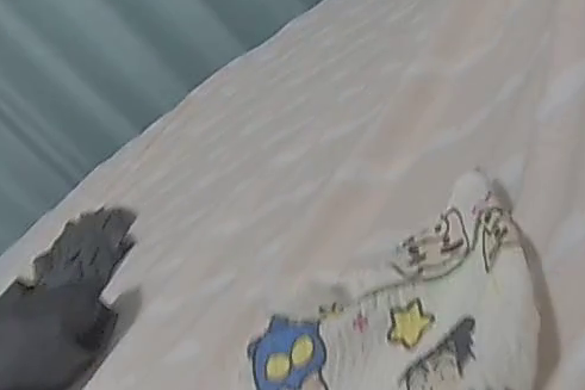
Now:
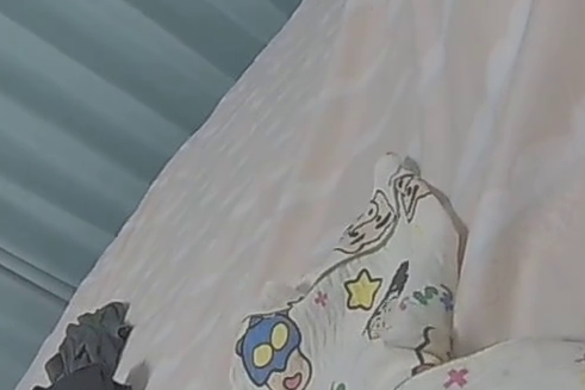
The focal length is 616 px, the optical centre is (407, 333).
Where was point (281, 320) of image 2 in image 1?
[309, 332]
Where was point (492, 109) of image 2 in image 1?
out of view
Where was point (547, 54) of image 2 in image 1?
out of view
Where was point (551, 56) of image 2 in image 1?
out of view
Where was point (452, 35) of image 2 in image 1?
out of view
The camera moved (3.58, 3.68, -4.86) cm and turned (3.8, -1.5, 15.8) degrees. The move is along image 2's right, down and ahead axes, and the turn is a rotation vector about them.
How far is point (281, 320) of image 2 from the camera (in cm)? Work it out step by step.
In image 1: (309, 332)
Lens distortion: small
Without the rotation = (309, 332) rotated by (-3.8, 1.5, -15.8) degrees = (334, 397)
Shift in y = 397 - 320 = 77 px
Pixels from centre = 397 - 333 = 64 px
Depth = (focal length × move down - pixels from centre × move ahead) / shift = (616 × 3.68 - 64 × (-4.86)) / 77 = (2266.88 - (-311.04)) / 77 = 2577.92 / 77 = 33.5 cm
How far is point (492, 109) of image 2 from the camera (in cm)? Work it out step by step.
In image 1: out of view, so can't triangulate
Depth by eye ≈ 26.3 cm
